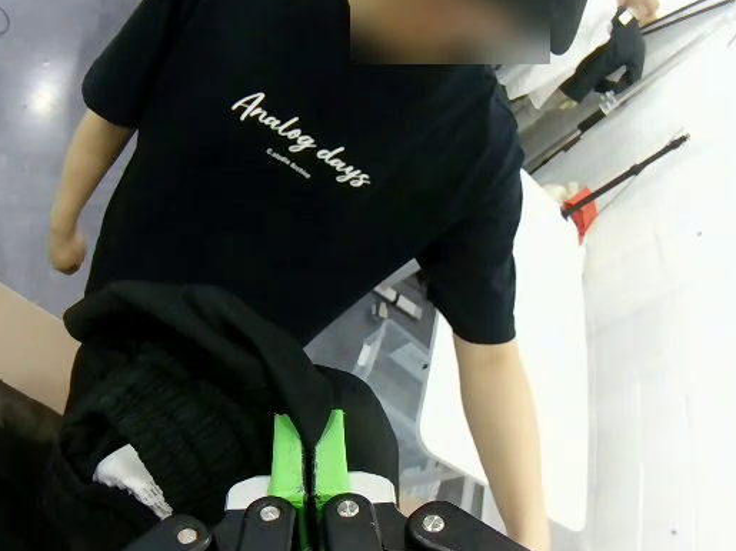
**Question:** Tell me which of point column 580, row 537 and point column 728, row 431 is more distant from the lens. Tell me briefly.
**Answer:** It would be point column 580, row 537.

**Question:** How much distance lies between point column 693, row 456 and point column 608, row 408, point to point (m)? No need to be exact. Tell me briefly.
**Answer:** About 0.5m.

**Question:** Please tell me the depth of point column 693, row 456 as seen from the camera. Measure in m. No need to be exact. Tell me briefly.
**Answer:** I'd estimate 1.4m.

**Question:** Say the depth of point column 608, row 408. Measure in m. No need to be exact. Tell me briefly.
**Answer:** About 1.9m.

